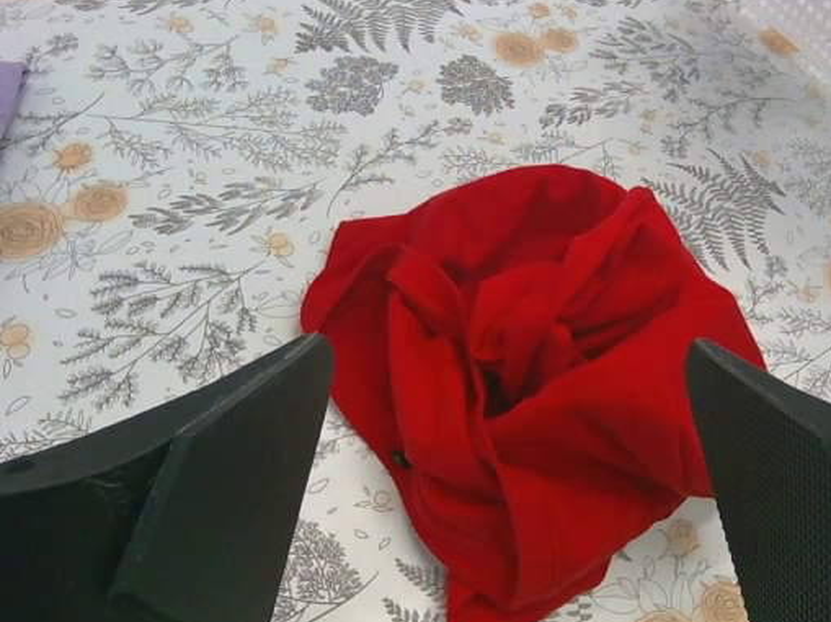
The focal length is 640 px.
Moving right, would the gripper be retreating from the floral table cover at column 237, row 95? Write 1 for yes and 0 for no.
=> 1
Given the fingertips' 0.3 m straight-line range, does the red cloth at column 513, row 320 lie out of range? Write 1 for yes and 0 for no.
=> 0
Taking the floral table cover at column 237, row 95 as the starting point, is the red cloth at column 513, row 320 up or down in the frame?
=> Down
